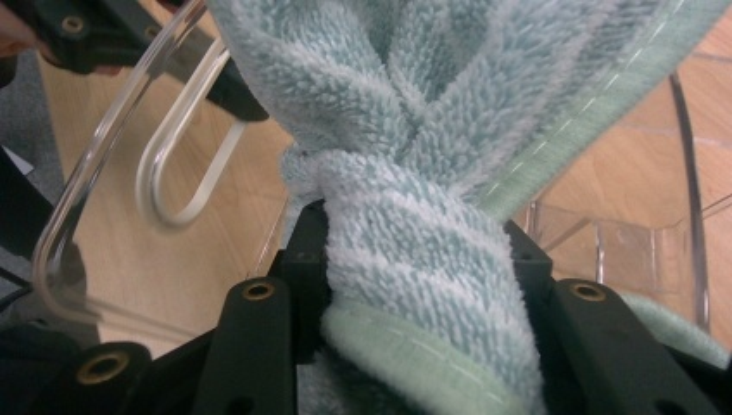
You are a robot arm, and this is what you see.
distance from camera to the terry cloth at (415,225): 6.9 cm
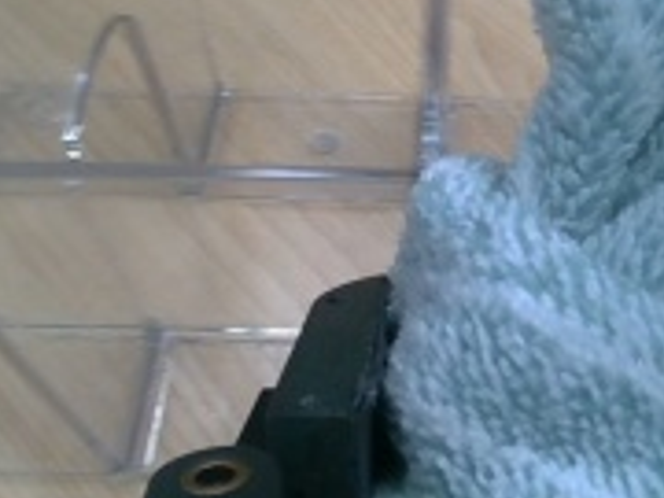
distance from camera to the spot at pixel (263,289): 24.7 cm
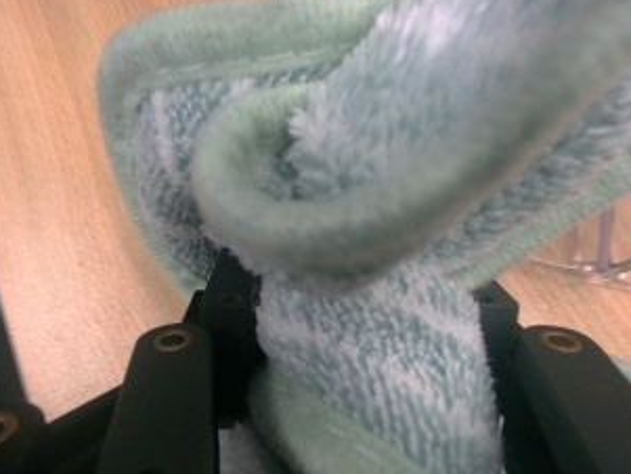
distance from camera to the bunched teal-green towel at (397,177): 6.8 cm
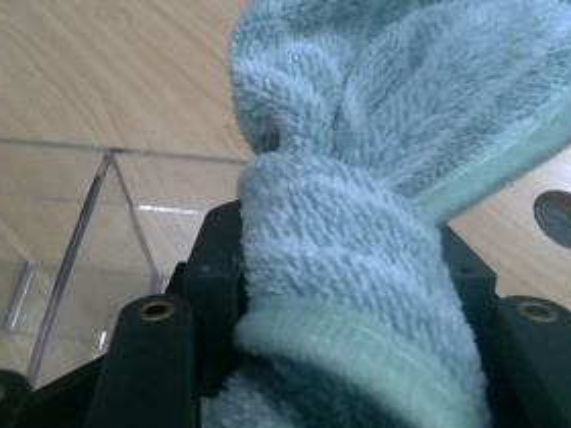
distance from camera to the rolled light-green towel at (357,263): 7.0 cm
